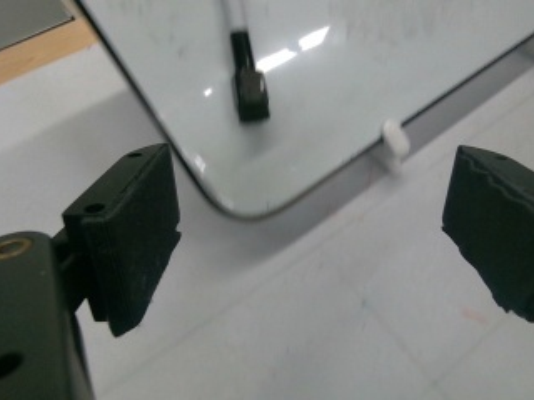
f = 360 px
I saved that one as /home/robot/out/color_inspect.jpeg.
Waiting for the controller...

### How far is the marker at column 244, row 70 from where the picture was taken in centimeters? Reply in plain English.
I'd estimate 18.4 cm.

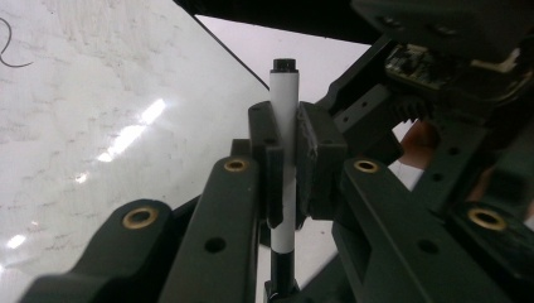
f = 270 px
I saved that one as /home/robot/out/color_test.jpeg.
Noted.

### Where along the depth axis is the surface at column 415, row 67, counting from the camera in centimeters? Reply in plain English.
10.9 cm.

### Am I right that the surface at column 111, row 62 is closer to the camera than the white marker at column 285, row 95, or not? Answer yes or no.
No.

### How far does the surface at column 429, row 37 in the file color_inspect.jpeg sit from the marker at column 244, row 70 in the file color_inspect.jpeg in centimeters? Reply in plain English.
Looks like 12.7 cm.

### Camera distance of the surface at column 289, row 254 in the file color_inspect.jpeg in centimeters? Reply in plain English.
Roughly 21.7 cm from the viewpoint.

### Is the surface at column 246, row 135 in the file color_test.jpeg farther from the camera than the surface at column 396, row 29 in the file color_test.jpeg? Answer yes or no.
Yes.

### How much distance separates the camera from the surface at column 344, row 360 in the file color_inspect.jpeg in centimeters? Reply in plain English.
It's roughly 18.2 cm from the lens.

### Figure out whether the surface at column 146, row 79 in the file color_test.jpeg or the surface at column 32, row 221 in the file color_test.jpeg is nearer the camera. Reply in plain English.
The nearer one is the surface at column 32, row 221 in the file color_test.jpeg.

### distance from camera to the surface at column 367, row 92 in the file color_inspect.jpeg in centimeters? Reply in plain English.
Looks like 21.2 cm.

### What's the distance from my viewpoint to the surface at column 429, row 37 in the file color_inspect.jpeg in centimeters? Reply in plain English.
It's roughly 22.3 cm from the lens.

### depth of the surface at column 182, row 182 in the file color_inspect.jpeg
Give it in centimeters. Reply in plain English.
About 25.8 cm from the camera.

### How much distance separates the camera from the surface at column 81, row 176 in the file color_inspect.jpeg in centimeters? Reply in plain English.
It's about 27.2 cm away.

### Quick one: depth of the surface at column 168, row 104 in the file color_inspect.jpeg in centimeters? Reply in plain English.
18.2 cm.

